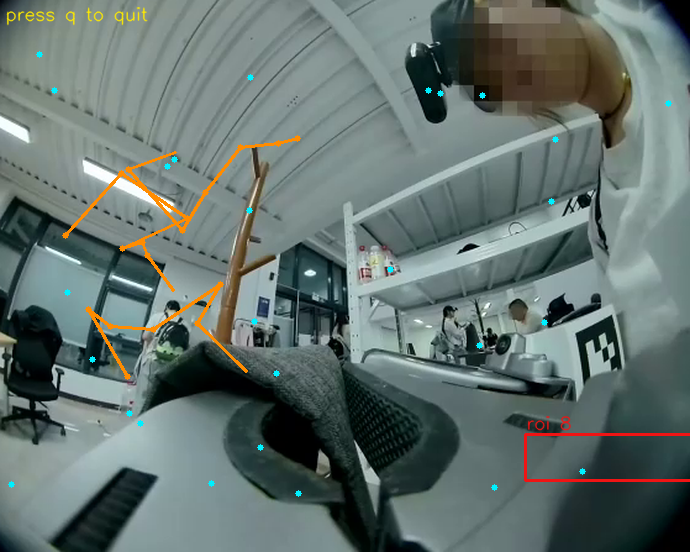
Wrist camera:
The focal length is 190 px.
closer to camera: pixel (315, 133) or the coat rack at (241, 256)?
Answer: The coat rack at (241, 256), by the look of it.
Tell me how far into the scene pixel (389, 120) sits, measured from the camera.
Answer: Approximately 1.37 meters.
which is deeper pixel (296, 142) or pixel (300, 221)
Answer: It's pixel (300, 221).
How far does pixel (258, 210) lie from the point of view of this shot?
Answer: 2.18 meters or so.
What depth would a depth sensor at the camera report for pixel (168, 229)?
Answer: It's 2.25 meters away.
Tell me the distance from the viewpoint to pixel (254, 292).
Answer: It's roughly 3.78 meters from the lens.
